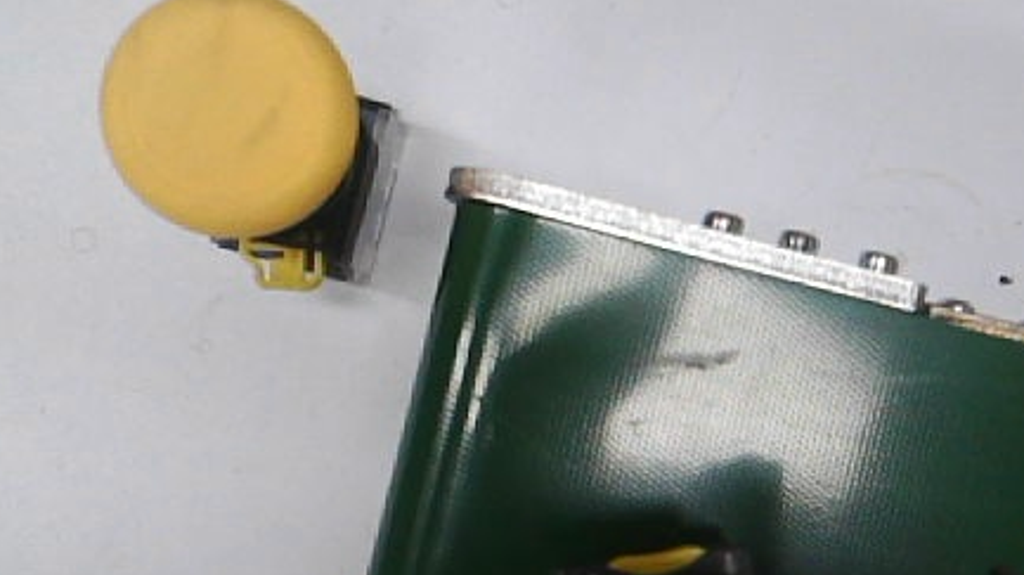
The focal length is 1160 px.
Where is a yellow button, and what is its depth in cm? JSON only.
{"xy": [232, 114], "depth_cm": 18.2}
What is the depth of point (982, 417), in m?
0.198
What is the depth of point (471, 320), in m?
0.189
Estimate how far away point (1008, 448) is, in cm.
19.8
